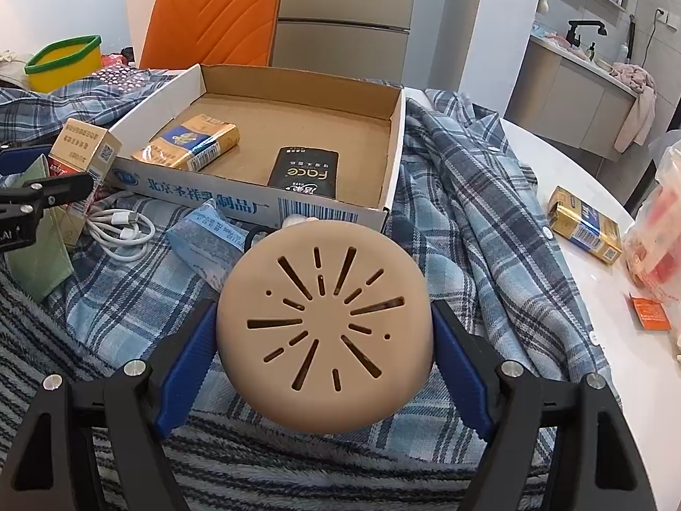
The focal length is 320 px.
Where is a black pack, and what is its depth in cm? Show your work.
Location: (306, 173)
Endpoints: (274, 165), (336, 175)
Apparent size = sqrt((336 - 274)**2 + (175 - 165)**2) = 63 px
Real size ~ 4.7 cm
Depth = focal length * real size / apparent size = 320 * 4.7 / 63 = 23.9 cm
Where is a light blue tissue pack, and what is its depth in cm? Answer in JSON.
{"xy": [205, 237], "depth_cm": 16.9}
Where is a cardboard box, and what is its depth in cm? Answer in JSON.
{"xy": [396, 160], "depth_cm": 20.9}
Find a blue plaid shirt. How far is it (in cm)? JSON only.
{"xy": [468, 191], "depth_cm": 22.9}
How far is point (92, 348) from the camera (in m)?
0.132
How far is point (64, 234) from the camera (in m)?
0.160
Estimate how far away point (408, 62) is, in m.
1.451
